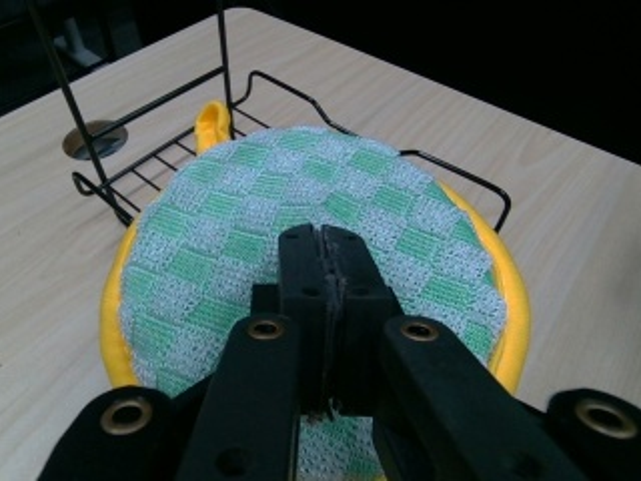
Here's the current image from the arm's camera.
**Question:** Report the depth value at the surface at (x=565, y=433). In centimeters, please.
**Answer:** 6 centimeters.

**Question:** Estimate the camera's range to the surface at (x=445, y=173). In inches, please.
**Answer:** 13 inches.

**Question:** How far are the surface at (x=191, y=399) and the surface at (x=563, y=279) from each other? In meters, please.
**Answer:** 0.27 meters.

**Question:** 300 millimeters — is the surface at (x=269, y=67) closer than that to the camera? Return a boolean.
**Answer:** False

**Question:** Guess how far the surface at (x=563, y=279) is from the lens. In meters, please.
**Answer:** 0.27 meters.

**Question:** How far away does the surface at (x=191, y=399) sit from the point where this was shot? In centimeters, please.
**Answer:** 7 centimeters.

